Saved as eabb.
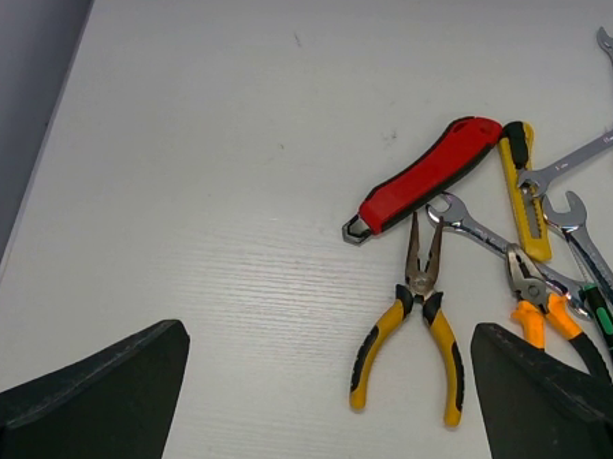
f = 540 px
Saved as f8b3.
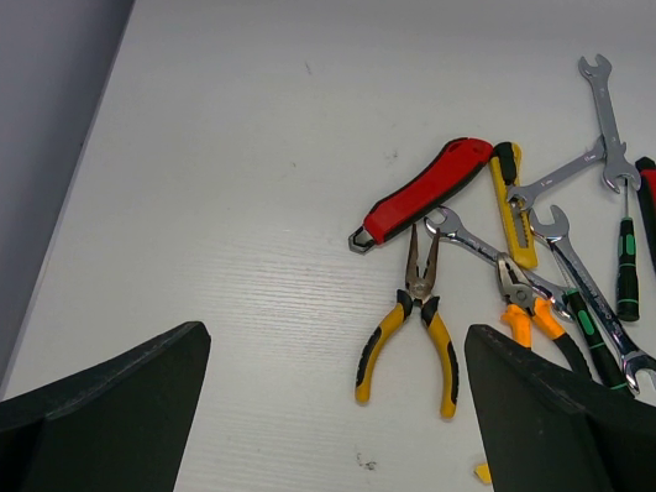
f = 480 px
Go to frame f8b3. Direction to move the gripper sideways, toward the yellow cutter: right.
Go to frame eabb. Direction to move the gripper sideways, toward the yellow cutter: right.
